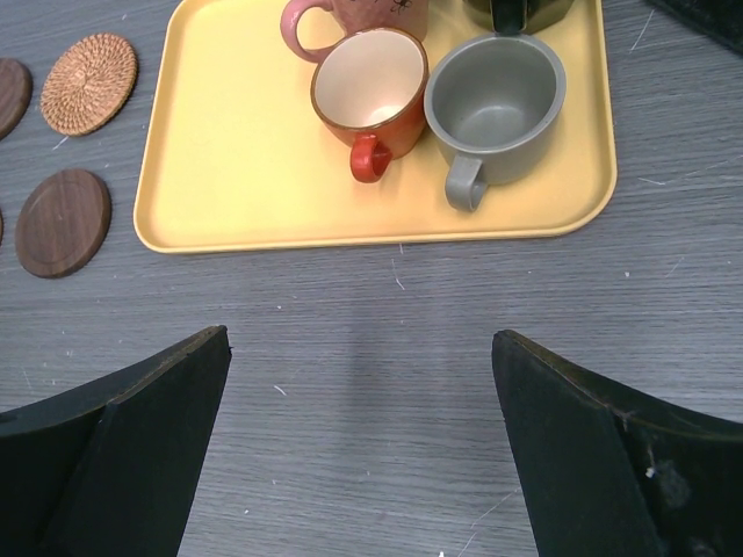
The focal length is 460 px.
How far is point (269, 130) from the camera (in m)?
0.32
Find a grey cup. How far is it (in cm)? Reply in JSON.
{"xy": [493, 99], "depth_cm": 25.8}
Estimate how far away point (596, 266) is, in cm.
23.8
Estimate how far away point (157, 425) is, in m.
0.10
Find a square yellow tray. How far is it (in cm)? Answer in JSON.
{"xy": [246, 173], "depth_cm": 31.5}
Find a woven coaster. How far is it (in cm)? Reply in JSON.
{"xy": [88, 84], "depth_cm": 38.1}
